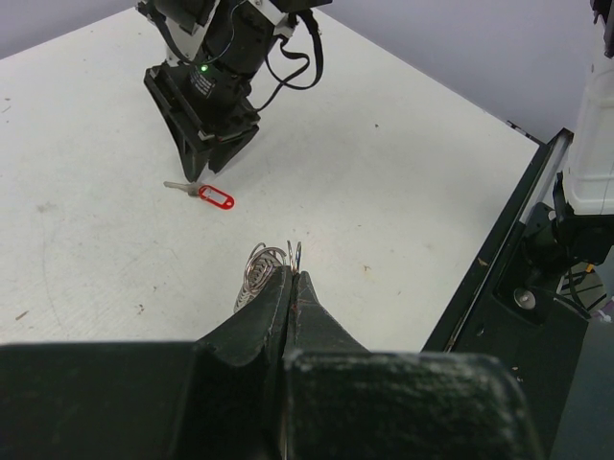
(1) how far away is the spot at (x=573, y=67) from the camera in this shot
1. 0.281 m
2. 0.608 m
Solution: 2.
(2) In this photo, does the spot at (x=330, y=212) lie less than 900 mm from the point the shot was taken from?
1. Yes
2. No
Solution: 1.
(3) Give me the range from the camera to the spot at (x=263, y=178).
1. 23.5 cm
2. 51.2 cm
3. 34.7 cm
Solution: 2.
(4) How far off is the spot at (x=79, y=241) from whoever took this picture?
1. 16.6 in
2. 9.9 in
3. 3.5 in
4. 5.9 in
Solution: 1.
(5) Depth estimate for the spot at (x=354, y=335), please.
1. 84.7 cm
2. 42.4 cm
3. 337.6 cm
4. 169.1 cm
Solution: 2.
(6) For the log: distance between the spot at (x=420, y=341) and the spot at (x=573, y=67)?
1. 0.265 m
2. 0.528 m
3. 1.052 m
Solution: 2.
